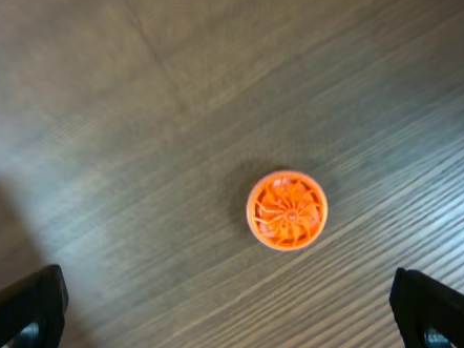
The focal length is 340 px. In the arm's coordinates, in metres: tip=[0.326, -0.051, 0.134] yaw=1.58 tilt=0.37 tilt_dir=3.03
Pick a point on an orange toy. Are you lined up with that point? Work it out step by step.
Orange toy: at (288, 207)
Spot straight below the gripper: (228, 195)
Offset right in the picture ~ 0.038 m
Offset up in the picture ~ -0.004 m
Picture right, in the arm's axes = (cos(yaw), sin(yaw)) = (cos(1.58), sin(1.58)) = (-0.009, 1.000)
Picture up, in the arm's axes = (-sin(yaw), cos(yaw)) = (-1.000, -0.009)
Move = offset right * picture right + offset up * picture up = 0.038 * (-0.009, 1.000) + (-0.004) * (-1.000, -0.009) = (0.004, 0.038) m
New position = tip + move = (0.326, -0.051) + (0.004, 0.038) = (0.330, -0.013) m
Distance to move = sqrt(0.004**2 + 0.038**2) = 0.038 m
Lined up (within 0.02 m)? 0.038 >= 0.02, so no
